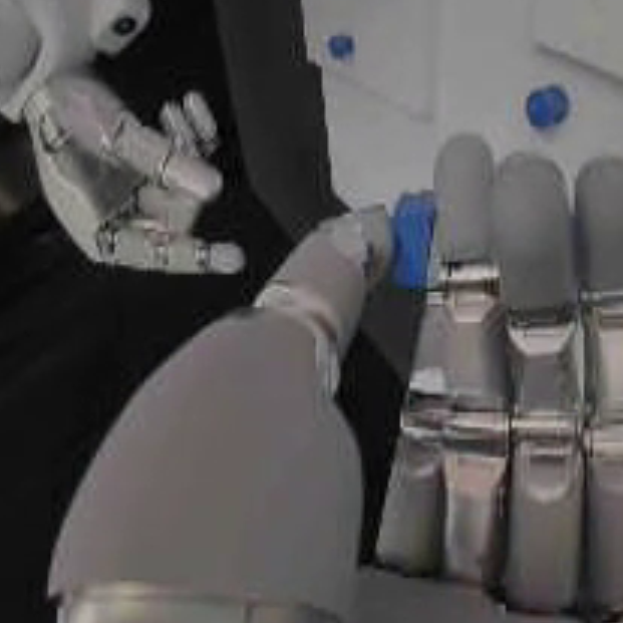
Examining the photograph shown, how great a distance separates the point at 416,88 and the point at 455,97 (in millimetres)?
27

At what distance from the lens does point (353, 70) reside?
264mm

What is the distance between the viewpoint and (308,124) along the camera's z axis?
398mm

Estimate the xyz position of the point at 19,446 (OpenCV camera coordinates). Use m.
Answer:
(-0.741, 0.255, 0.875)

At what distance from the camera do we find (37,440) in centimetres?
88.3

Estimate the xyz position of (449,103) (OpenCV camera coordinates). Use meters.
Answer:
(0.073, -0.091, 0.204)

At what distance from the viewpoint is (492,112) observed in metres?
0.179

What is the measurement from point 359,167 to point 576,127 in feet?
0.656

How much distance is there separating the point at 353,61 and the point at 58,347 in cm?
115.8

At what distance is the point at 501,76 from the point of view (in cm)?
16.5

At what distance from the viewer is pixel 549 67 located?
14.0cm

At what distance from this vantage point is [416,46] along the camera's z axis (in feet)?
0.658

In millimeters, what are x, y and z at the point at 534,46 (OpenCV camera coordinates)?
(90, -91, 143)

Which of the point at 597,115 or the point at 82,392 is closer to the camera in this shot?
the point at 597,115

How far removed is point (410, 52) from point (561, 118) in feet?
0.314

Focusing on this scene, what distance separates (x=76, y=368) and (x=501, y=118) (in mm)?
1139

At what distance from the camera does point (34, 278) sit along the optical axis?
1371 millimetres

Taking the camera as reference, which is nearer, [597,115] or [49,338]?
[597,115]

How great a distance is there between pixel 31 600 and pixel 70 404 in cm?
41.4

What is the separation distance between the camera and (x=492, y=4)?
154 millimetres
